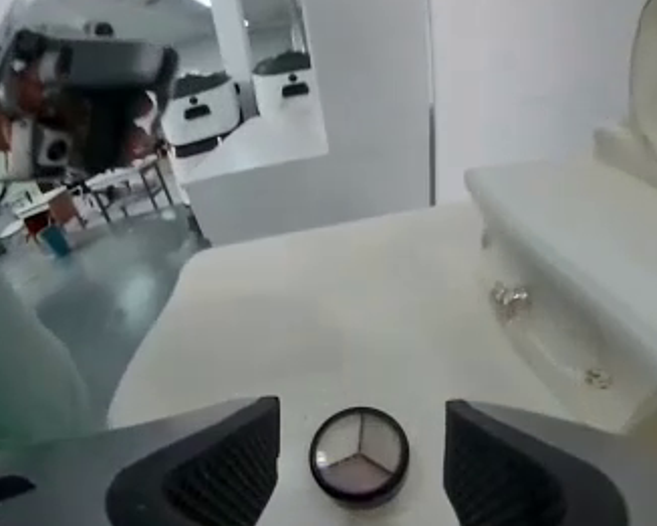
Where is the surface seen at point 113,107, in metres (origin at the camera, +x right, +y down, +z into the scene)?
(-0.165, -0.116, 0.192)

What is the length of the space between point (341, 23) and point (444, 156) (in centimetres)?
35.3

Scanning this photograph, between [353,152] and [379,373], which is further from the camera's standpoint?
[353,152]

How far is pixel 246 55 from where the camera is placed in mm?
2165

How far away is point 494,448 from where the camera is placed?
0.204 ft

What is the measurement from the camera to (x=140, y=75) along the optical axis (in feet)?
0.500

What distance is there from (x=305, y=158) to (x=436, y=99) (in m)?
0.320

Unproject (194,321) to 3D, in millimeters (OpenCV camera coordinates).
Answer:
(-124, 54, 270)

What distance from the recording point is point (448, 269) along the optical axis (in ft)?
0.834

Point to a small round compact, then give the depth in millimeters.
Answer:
(361,454), 137 millimeters

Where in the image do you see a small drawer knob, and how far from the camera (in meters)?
[506,297], 0.165 meters

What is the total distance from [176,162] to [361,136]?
1717 millimetres

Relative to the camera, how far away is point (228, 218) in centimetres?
76.8

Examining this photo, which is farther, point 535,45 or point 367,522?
point 535,45

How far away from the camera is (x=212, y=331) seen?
0.833 feet

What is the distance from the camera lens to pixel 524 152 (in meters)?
0.328

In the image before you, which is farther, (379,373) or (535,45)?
(535,45)

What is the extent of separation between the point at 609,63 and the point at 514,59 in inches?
6.63

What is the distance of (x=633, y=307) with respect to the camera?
8.4cm
